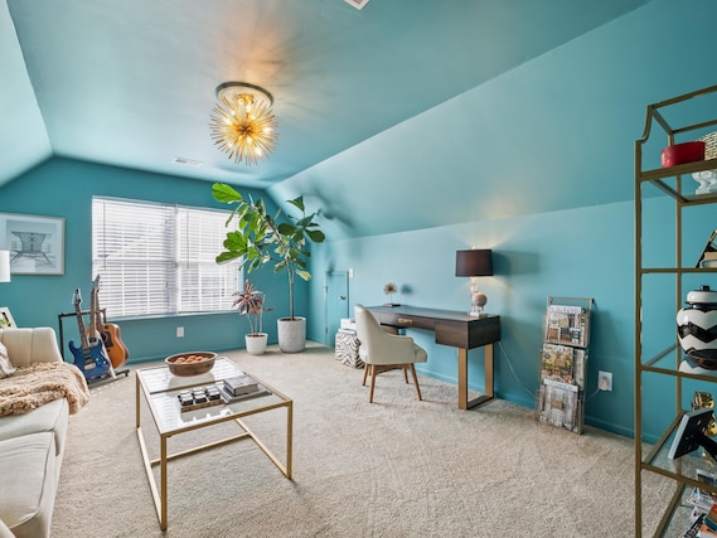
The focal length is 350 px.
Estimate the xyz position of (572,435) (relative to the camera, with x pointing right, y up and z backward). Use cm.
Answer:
(148, -115, -245)

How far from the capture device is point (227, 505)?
1.70m

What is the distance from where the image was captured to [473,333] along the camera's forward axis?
288 centimetres

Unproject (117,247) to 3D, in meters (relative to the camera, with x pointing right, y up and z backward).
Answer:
(-2.96, 0.26, -4.26)

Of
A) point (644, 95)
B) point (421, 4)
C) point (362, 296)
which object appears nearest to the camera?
point (421, 4)

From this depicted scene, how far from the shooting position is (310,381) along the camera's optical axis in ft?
11.8

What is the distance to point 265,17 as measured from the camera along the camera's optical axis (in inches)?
67.2

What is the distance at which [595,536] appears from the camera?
1.53 m

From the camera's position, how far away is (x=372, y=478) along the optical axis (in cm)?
194

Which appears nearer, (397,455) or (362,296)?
(397,455)

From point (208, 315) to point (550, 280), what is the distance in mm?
4165

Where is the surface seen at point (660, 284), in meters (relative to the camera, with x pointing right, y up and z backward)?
(1.97, -0.10, -2.32)

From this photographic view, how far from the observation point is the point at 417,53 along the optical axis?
6.53 ft

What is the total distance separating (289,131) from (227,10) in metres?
1.44

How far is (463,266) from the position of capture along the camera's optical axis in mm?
3155

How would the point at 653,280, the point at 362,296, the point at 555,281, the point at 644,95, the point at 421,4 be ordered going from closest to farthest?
the point at 421,4, the point at 644,95, the point at 653,280, the point at 555,281, the point at 362,296

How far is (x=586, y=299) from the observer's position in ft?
8.79

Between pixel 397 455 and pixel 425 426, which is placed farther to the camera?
pixel 425 426

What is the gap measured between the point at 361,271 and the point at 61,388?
339cm

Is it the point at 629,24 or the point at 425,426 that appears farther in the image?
the point at 425,426

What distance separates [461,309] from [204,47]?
300 cm

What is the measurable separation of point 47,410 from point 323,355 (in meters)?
3.12

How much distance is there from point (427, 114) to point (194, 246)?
11.9 feet
